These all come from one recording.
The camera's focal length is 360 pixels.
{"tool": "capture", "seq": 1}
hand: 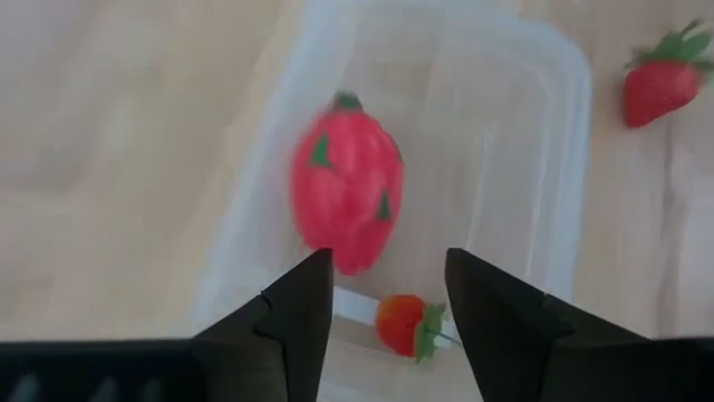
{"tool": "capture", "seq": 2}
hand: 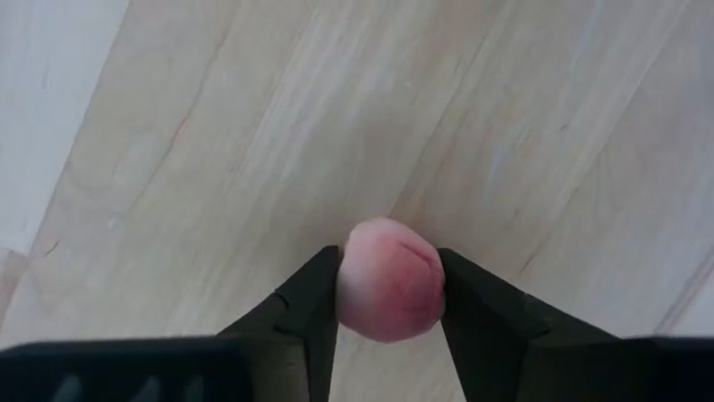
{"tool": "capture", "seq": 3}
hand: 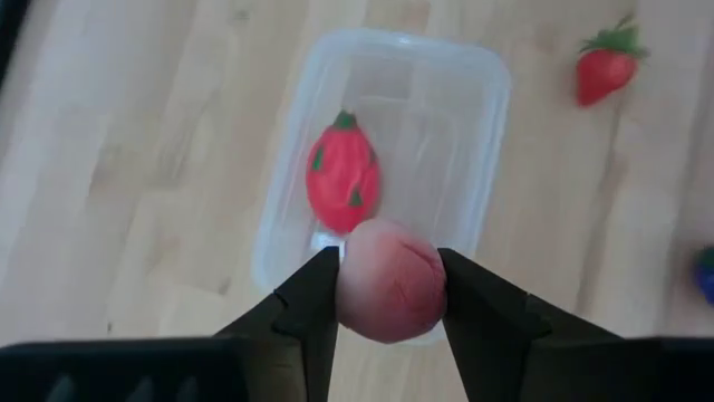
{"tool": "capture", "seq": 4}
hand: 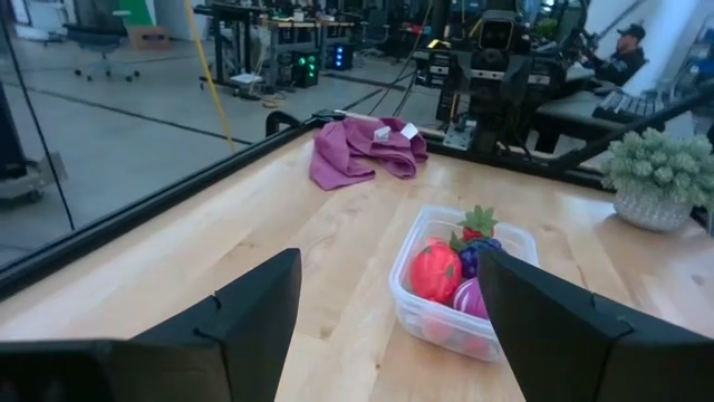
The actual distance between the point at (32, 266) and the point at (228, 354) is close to 0.358 meters.
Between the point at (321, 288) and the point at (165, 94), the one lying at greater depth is the point at (165, 94).
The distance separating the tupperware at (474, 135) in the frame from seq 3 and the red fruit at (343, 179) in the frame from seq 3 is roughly 0.104 meters.
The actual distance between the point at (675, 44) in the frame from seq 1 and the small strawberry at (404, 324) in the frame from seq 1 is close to 0.198 meters.
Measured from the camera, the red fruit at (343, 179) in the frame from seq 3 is 0.213 meters away.
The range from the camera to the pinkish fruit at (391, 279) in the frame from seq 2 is 0.083 meters.
